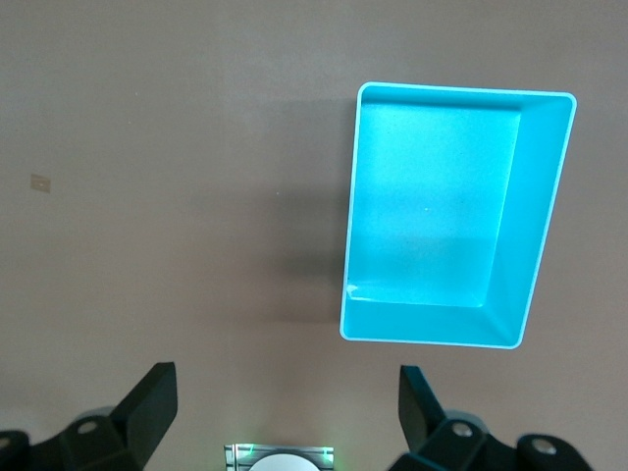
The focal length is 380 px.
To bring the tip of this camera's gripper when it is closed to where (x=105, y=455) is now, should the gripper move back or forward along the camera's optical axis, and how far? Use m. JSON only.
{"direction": "back", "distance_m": 0.069}

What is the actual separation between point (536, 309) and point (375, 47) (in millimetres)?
458

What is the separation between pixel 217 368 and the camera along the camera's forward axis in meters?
0.634

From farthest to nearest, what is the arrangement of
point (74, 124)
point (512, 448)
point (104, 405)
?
1. point (104, 405)
2. point (74, 124)
3. point (512, 448)

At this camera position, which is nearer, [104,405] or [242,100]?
[242,100]

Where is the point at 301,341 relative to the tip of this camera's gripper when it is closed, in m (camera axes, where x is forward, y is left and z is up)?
(0.452, 0.013, -0.110)

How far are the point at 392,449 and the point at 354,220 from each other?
42.7 cm

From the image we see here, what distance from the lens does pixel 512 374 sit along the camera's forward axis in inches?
24.44

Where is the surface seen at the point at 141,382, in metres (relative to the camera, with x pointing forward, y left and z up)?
(0.131, 0.061, -0.051)

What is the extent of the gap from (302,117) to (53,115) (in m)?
0.352

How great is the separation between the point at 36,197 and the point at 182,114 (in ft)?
0.855

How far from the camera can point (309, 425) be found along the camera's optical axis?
0.662m

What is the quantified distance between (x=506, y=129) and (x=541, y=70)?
0.083 metres

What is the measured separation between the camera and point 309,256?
57.5 centimetres

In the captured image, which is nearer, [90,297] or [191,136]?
[191,136]

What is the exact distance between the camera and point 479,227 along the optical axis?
555 mm

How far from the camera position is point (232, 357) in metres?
0.628

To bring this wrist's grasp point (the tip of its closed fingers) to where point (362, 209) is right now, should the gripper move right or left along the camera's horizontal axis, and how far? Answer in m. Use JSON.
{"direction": "right", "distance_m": 0.078}

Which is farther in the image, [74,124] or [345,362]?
[345,362]

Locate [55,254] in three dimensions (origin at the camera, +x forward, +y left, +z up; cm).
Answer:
(58.7, 40.7, -2.7)

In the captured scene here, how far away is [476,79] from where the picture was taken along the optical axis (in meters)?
0.501

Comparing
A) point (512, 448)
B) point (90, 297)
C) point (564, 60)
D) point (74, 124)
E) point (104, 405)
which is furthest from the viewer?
point (104, 405)

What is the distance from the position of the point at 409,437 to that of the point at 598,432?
2.415ft

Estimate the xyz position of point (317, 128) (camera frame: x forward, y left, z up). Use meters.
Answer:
(0.524, -0.001, 0.150)

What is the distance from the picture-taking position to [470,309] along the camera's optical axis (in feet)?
1.910

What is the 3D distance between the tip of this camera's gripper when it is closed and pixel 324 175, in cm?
40.6

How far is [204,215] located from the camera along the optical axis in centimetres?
56.2
